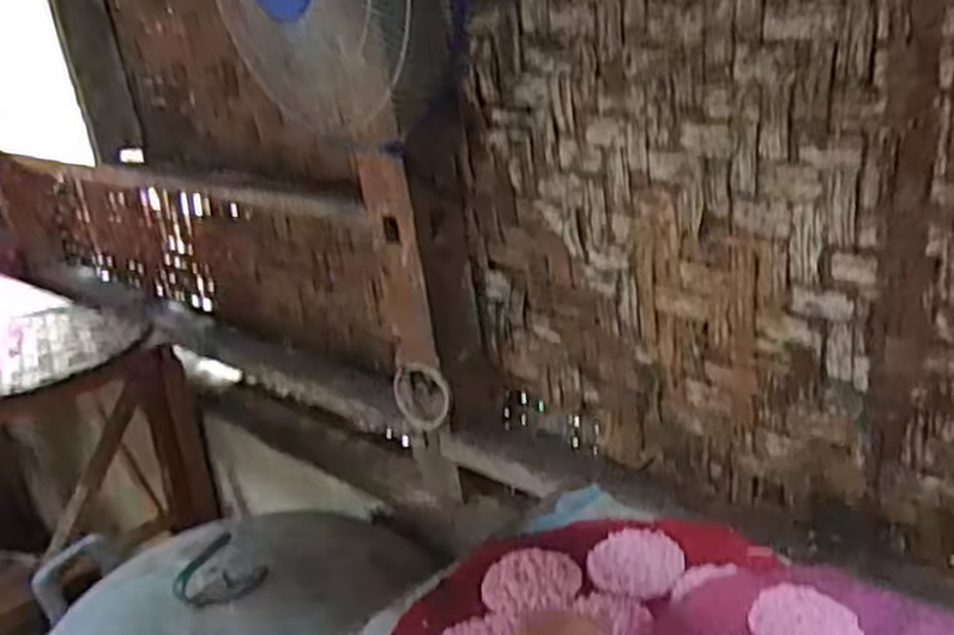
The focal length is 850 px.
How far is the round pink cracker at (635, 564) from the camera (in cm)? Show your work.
Endpoints: (585, 564), (686, 564)
Physical span ≈ 8.3 cm
Span in the image = 686 - 585 = 101 px
Depth = focal length × physical span / span in the image = 850 × 8.3 / 101 = 69.9 cm
